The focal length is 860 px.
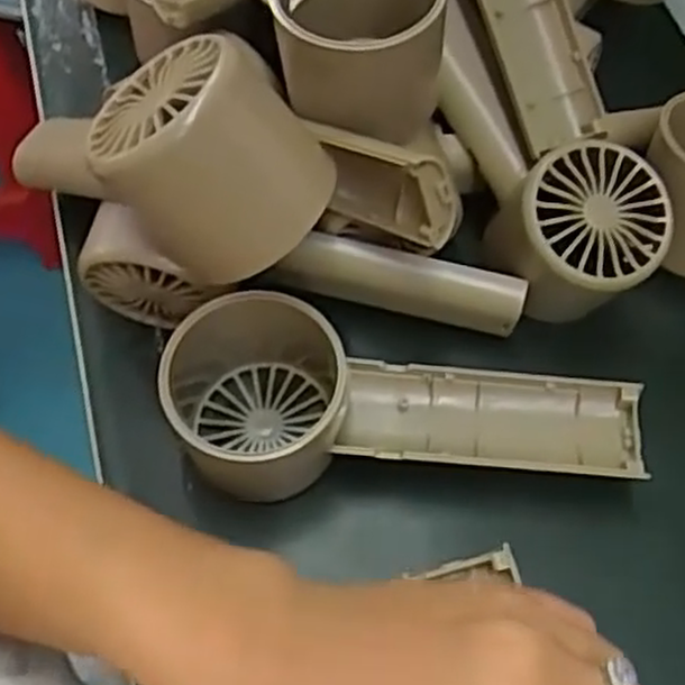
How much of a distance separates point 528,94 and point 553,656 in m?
0.195

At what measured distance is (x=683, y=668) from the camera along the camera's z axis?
0.288 m

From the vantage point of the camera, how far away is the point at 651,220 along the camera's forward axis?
0.294 metres

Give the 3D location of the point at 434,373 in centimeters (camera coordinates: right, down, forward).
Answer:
(3.2, 1.0, 29.7)

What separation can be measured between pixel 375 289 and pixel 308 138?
0.231 ft

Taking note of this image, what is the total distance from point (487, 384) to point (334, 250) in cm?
7.3

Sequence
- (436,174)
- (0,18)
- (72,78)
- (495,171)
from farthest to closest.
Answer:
(0,18), (72,78), (495,171), (436,174)

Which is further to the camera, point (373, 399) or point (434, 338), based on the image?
point (434, 338)

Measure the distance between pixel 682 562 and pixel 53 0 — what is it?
36.8 cm

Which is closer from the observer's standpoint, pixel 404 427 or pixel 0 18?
pixel 404 427

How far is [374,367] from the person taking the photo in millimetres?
297

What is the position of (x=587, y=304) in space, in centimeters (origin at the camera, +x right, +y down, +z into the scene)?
(9.6, -1.5, 33.0)

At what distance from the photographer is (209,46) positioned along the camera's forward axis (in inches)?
9.85

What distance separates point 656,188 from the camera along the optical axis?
0.295 metres

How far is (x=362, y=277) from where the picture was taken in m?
0.314

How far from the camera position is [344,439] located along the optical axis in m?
0.286

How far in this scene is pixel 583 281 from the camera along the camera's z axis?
0.945ft

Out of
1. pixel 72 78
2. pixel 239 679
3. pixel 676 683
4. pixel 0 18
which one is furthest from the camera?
pixel 0 18

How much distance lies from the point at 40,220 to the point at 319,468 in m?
0.948

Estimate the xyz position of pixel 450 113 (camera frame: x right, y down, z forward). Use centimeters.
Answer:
(4.1, -8.7, 32.0)

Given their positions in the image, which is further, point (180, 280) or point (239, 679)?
point (180, 280)

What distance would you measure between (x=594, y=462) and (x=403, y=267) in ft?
0.312

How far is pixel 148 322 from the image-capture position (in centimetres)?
33.3
